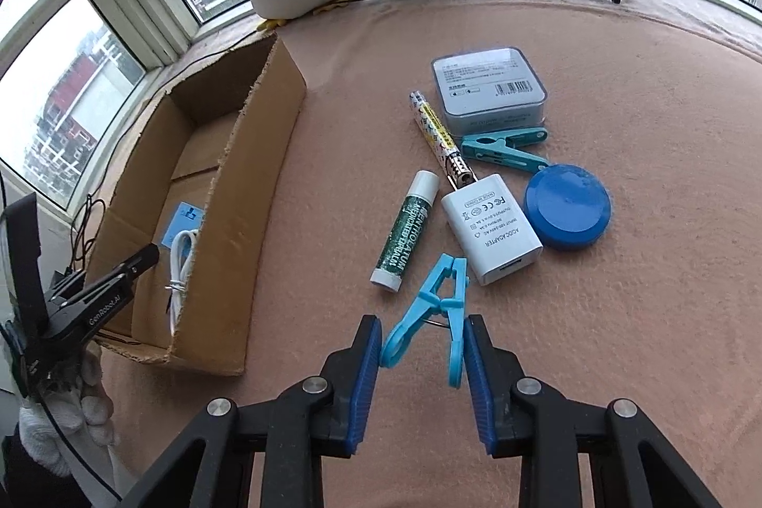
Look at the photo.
[request] To push the blue disc away from the light blue clothespin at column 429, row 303, should I put my hand on the left or right side of the blue disc, as seen from the camera?
[reply] left
[request] To line the light blue clothespin up vertically with the blue disc in the picture, must the light blue clothespin slide to the right?
[reply] yes
[request] Should the camera pan right to bring the white adapter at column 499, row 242 to the centre of the shot?
[reply] yes
[request] To tow the white adapter toward the nearer side edge of the picture, do you pull it right?
[reply] yes
